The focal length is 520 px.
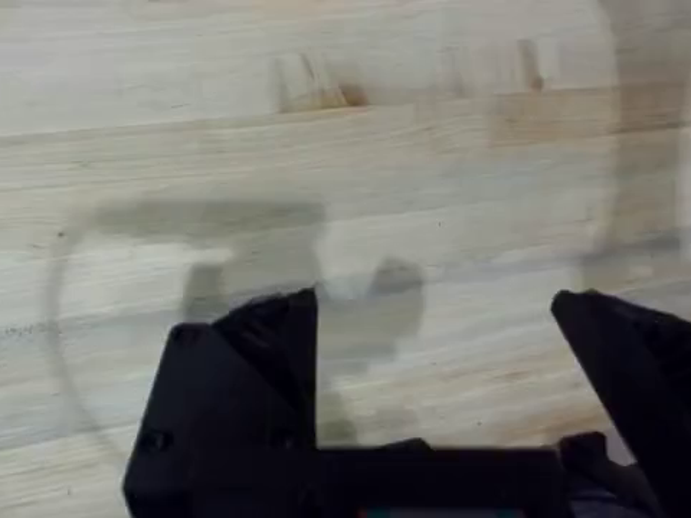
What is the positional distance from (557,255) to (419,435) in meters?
0.205

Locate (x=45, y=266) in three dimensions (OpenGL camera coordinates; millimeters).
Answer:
(-224, -6, -380)

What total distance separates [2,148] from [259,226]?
19.6 cm

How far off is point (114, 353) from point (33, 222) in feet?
0.376

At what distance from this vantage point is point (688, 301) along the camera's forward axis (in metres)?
0.526

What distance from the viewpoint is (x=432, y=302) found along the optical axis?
459 millimetres

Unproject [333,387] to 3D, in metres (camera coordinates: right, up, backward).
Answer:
(-0.011, -0.108, -0.439)

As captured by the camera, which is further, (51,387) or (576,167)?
(576,167)

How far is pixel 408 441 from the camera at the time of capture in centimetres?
45.8

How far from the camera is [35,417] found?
15.03 inches

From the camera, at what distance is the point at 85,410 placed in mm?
391

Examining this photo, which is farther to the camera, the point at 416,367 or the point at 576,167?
the point at 576,167

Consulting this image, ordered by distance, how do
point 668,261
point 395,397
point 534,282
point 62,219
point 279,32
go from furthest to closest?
point 668,261
point 534,282
point 395,397
point 279,32
point 62,219

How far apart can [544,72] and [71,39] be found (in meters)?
0.392

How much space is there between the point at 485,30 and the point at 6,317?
45.1 cm

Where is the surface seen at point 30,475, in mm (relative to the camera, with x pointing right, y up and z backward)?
(-238, -164, -382)

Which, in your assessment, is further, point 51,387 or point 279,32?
point 279,32

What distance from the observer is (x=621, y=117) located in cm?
49.9

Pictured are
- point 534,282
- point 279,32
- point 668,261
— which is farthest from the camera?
point 668,261

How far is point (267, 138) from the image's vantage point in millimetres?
418

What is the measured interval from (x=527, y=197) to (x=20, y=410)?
1.476 ft

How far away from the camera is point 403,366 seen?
0.455 meters

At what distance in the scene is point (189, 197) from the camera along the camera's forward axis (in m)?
0.405
